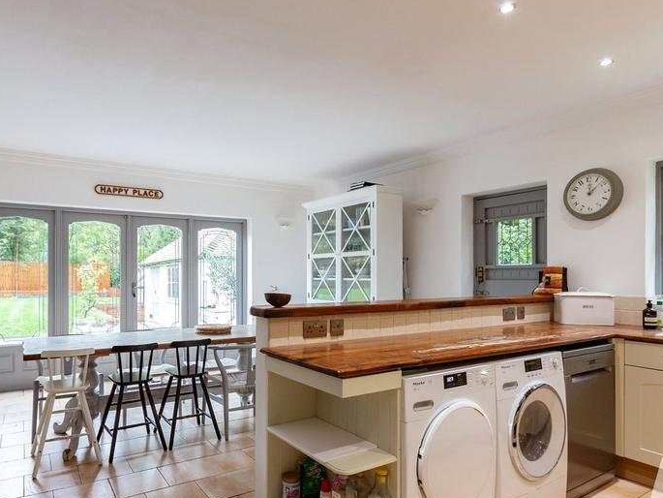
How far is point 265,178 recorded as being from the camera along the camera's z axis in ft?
19.5

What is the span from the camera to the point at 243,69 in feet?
9.15

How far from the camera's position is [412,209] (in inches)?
202

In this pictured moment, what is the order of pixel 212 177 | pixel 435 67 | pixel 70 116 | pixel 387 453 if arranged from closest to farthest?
pixel 387 453, pixel 435 67, pixel 70 116, pixel 212 177

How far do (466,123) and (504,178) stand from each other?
68 cm

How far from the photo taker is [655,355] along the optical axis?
2.68 m

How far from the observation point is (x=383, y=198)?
15.9ft

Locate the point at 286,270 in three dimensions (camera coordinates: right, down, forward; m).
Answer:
(-0.65, 0.31, 6.29)

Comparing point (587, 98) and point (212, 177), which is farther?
point (212, 177)

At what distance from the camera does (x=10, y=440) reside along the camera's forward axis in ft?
10.1

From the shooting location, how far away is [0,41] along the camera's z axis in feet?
7.55

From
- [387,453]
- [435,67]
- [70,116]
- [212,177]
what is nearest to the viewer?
[387,453]

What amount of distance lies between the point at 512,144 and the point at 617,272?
4.62 feet

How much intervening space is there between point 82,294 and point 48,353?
8.41 ft

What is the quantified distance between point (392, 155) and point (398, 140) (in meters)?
0.54

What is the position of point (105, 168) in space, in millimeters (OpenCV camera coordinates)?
(-2550, -906, 4910)

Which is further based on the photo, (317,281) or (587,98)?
(317,281)

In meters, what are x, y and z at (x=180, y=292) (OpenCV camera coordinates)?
(-1.92, 0.55, 5.56)

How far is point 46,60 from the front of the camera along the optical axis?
8.32ft

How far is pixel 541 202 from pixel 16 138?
15.6 feet

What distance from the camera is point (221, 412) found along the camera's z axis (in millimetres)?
3944

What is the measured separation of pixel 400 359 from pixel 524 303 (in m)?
1.94

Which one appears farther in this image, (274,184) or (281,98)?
(274,184)
